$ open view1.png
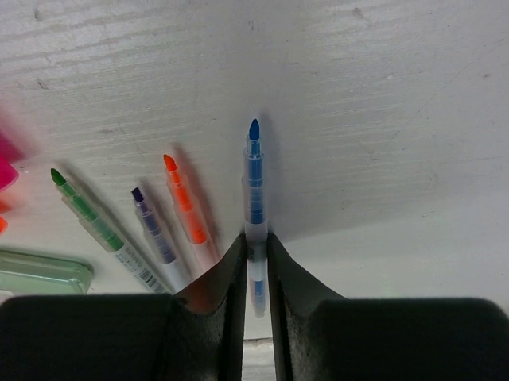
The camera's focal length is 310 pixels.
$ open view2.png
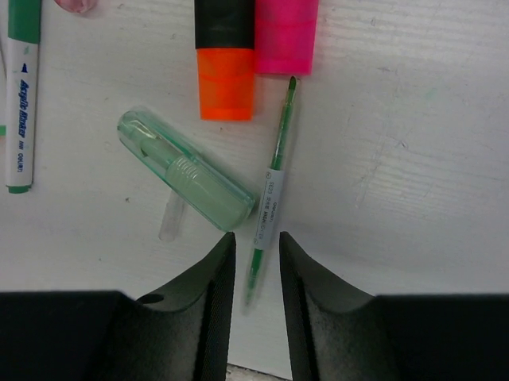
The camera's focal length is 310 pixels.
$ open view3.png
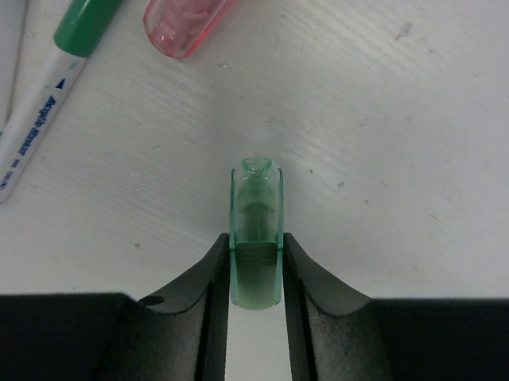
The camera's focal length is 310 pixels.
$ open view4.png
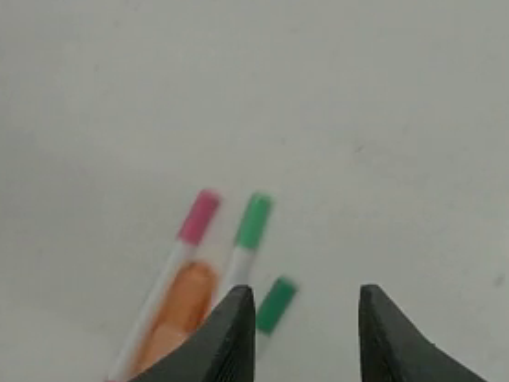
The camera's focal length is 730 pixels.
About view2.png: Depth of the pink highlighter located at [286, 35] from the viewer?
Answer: 12.9 centimeters.
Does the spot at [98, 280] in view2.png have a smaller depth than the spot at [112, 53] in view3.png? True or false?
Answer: False.
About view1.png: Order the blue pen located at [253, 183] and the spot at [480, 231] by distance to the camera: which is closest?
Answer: The blue pen located at [253, 183].
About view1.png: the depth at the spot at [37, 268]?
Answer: 15.0 centimeters.
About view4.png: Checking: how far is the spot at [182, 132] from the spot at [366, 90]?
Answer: 10.9 centimeters.
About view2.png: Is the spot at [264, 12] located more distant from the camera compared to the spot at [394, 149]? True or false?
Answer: False.
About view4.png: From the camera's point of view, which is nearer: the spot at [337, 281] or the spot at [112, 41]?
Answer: The spot at [337, 281].
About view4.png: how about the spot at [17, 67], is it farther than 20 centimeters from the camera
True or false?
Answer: True.
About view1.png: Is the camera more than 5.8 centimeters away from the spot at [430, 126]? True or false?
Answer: True.
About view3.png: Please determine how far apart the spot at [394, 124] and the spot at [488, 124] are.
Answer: 4.5 centimeters.
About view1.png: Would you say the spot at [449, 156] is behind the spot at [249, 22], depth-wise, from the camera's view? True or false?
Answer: True.
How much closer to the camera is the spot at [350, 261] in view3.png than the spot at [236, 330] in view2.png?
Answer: 3.1 centimeters.
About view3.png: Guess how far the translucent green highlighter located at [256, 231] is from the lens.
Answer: 13.3 centimeters.
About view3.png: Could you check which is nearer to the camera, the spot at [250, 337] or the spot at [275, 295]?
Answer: The spot at [275, 295].
